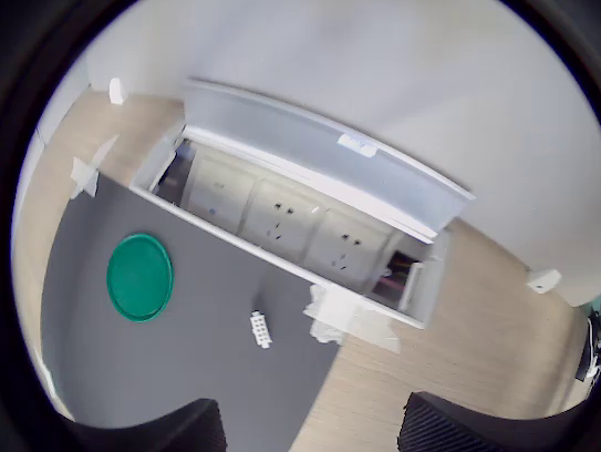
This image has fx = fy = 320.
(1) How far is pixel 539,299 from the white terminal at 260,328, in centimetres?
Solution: 36.1
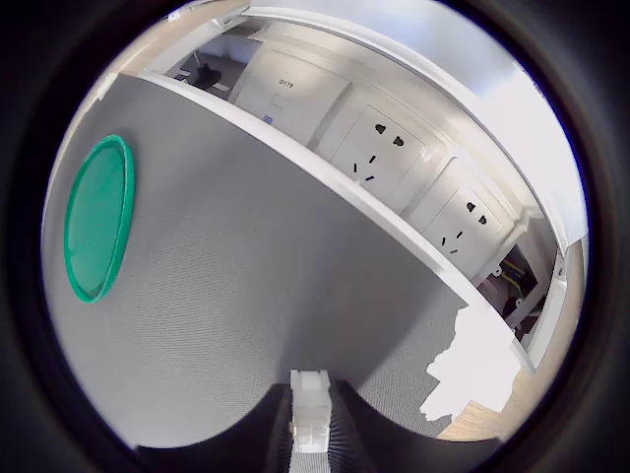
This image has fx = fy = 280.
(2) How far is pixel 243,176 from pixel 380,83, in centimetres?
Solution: 14.7
